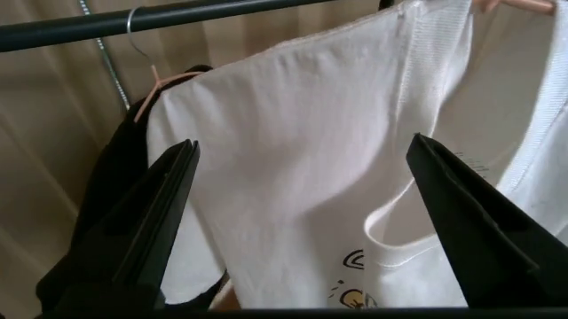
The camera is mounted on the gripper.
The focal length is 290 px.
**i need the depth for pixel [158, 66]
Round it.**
about 57 cm

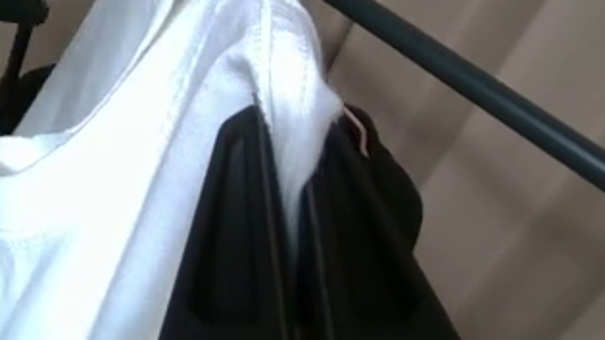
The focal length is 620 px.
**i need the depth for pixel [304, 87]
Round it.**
about 11 cm

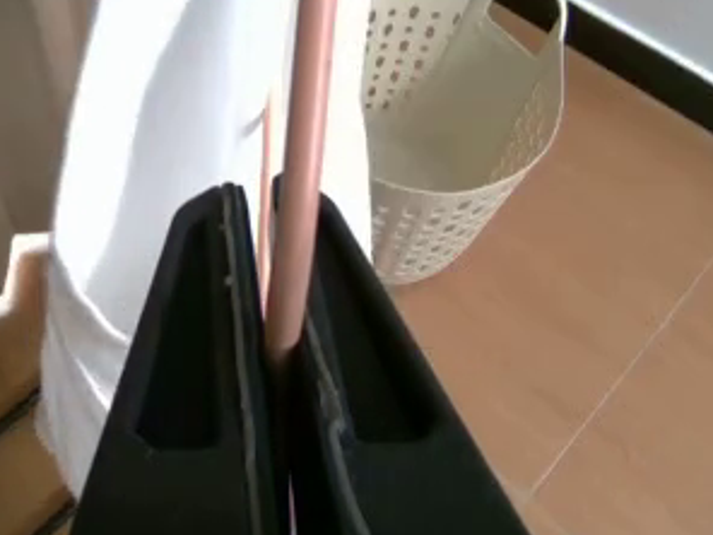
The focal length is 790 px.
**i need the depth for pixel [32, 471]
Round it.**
about 107 cm

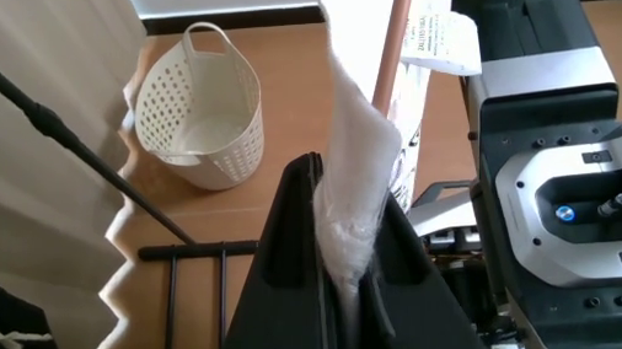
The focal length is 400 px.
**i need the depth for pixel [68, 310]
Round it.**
about 101 cm

